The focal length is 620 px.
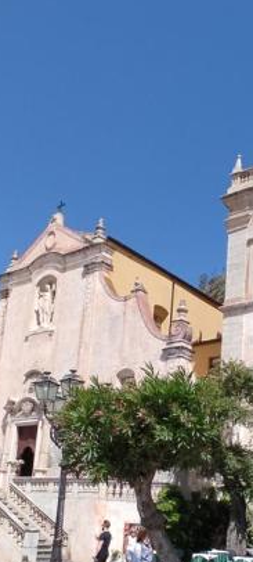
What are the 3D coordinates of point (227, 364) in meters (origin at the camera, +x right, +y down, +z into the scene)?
(3.76, 3.11, 22.68)

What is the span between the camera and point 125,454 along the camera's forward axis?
941cm

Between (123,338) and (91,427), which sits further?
(123,338)

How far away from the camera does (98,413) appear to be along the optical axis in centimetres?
938

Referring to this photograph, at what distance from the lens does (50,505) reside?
2407cm

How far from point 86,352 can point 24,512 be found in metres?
8.05

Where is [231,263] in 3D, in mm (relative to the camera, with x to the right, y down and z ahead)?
(4813, -749, 28520)

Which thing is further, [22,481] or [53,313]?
[53,313]

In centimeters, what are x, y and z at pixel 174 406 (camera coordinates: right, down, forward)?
(72, 188, 910)

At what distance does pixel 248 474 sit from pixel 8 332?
1801cm

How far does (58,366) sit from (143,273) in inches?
271

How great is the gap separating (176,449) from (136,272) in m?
24.0

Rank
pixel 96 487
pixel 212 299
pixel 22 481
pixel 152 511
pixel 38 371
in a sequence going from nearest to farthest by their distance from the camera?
1. pixel 152 511
2. pixel 96 487
3. pixel 22 481
4. pixel 38 371
5. pixel 212 299

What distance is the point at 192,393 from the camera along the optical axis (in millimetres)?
9282

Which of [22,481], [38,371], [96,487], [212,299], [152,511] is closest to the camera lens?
[152,511]

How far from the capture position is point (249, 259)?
91.9ft

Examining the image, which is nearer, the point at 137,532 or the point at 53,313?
the point at 137,532

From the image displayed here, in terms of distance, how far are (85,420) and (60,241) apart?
80.9 ft

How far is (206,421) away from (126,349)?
18336 millimetres

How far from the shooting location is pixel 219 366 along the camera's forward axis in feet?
78.2

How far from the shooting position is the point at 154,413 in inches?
363

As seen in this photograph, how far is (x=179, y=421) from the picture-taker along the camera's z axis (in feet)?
29.7

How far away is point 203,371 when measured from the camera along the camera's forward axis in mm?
32589
